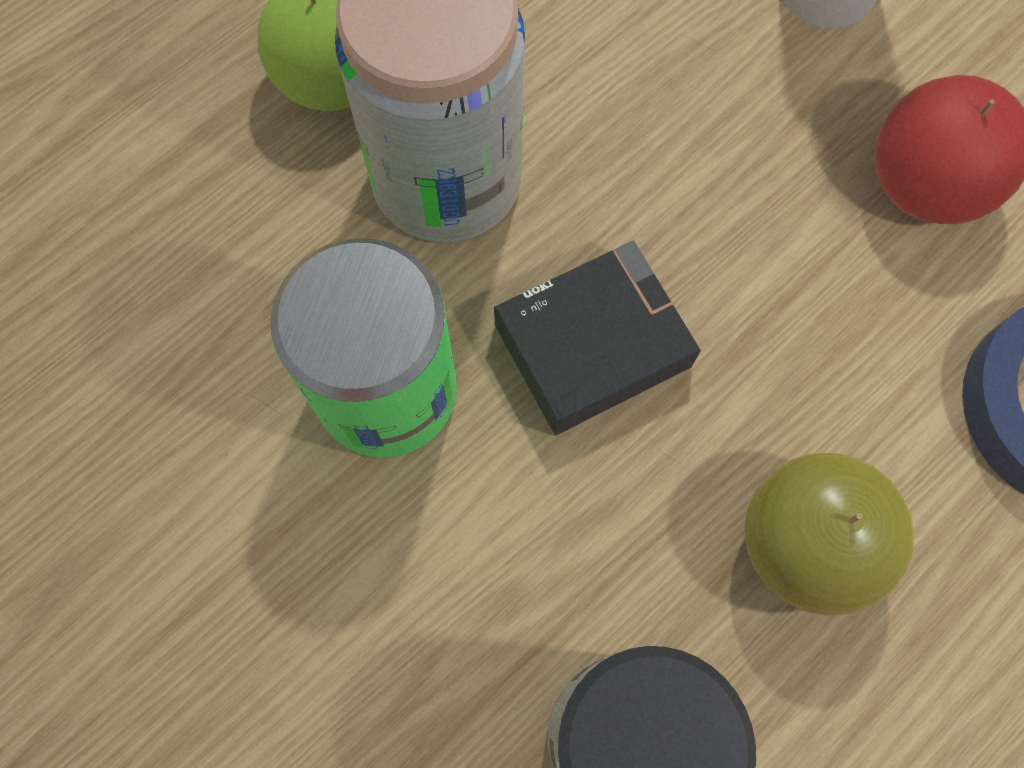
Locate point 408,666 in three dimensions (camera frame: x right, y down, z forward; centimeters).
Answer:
(-5.0, 13.7, 48.3)

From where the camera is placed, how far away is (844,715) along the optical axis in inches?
18.78

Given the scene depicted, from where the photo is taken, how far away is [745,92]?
580 millimetres

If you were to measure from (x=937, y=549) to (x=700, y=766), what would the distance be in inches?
8.08

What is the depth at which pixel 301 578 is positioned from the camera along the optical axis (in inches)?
19.50

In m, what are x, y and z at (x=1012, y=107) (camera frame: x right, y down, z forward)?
(0.251, -0.138, 0.500)

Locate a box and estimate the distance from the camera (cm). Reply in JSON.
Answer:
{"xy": [595, 337], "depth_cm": 50.4}

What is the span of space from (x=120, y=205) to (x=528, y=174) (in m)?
0.229

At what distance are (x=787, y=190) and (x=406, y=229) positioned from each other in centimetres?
21.5

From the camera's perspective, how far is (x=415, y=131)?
0.439 m

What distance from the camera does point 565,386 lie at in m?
0.496

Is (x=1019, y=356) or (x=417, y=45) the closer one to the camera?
(x=417, y=45)

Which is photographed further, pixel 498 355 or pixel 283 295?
pixel 498 355

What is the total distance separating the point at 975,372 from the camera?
1.686 ft

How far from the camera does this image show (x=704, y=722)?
0.371 meters

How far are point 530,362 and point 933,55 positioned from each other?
31.4cm

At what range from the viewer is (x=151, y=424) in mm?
519

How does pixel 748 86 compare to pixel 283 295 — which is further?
pixel 748 86
